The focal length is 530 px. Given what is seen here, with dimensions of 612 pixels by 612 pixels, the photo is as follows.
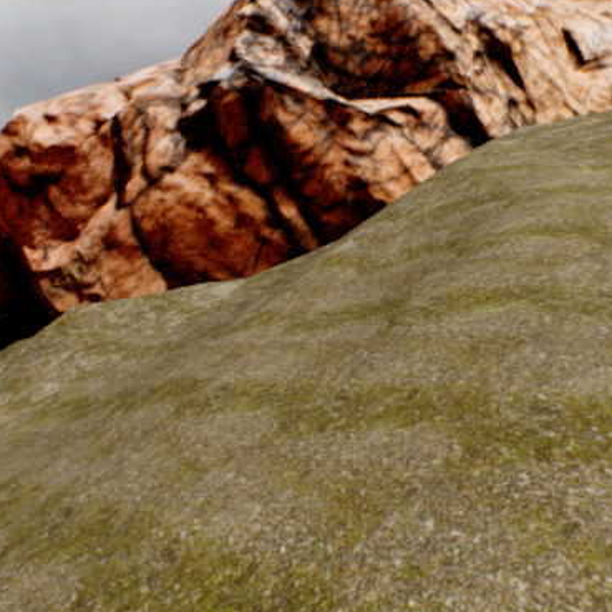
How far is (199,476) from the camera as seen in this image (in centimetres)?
722

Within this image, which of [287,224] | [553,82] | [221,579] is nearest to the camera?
[221,579]

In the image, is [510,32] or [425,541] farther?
[510,32]

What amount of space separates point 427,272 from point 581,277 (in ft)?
11.9

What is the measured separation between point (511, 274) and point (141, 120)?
21.2 meters

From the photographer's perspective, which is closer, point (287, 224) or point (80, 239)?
point (287, 224)

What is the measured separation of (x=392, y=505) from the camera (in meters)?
5.08

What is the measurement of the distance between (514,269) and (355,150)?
47.3ft

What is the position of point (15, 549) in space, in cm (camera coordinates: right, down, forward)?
(-396, 333, 772)

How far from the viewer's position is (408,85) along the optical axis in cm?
2382

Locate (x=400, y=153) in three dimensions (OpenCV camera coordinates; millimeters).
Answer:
(4128, -6656, 22538)

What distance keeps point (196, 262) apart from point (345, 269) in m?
11.3

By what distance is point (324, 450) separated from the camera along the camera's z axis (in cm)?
663

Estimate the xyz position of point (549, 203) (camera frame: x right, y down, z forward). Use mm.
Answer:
(5996, -2543, 12570)

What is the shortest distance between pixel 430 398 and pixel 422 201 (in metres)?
12.0

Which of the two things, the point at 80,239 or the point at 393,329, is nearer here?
the point at 393,329

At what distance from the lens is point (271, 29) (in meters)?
25.3

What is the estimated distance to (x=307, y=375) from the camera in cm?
919

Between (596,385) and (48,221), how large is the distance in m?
27.9

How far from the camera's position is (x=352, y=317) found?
11.0m

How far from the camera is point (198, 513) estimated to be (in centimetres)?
635

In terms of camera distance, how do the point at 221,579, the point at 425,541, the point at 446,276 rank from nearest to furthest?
1. the point at 425,541
2. the point at 221,579
3. the point at 446,276

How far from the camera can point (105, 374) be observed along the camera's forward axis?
710 inches
